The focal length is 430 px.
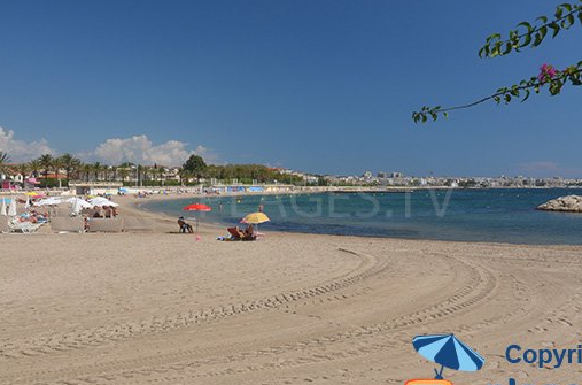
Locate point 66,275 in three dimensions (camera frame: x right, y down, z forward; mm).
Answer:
(-5872, 2166, 11338)

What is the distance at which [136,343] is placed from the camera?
635 centimetres

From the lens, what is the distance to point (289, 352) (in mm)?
5910

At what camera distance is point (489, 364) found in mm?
5434

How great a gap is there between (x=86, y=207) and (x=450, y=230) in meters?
23.2

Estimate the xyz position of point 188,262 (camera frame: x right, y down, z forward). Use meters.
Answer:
(-3.15, 2.17, 13.31)

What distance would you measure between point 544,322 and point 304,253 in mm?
8906

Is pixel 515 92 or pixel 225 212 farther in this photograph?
pixel 225 212

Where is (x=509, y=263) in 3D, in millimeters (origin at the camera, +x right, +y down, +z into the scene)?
(6906, 2259, 13332)

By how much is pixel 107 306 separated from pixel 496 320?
717 cm

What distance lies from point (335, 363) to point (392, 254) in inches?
408

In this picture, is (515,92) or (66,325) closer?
(515,92)

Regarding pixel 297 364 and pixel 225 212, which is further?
pixel 225 212

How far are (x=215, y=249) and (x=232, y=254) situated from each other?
1428mm

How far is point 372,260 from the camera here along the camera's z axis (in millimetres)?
13922

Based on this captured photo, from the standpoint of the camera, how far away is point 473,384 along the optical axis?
16.0 feet

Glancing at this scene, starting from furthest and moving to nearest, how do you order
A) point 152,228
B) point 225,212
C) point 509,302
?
point 225,212
point 152,228
point 509,302

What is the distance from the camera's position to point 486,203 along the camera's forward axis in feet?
255

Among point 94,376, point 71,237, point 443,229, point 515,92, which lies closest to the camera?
point 515,92

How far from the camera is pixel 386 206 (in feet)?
243

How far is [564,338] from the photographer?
635 cm

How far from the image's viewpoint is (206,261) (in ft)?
44.3

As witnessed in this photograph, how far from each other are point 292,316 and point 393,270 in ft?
17.3
